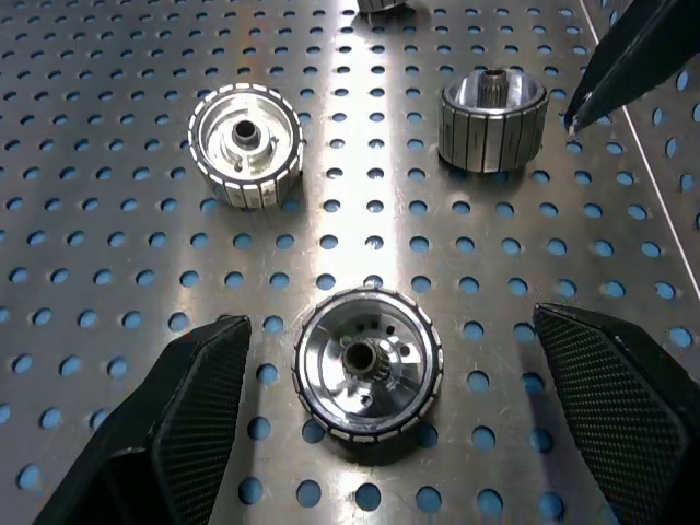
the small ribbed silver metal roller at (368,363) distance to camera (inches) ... 4.3
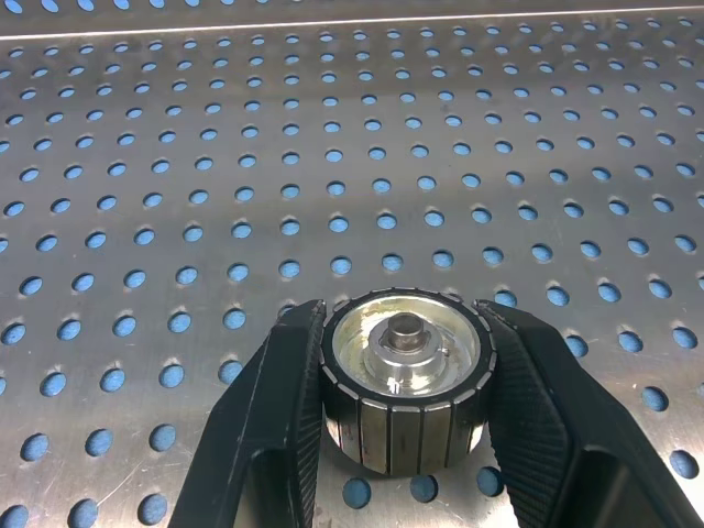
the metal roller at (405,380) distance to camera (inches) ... 3.1
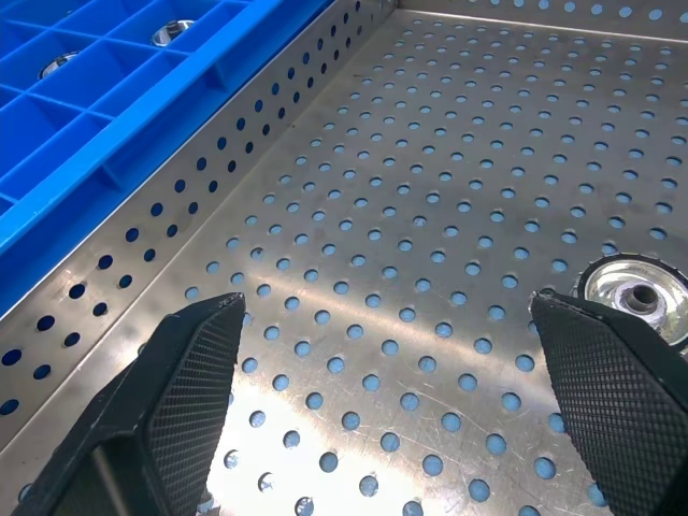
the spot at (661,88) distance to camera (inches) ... 10.9
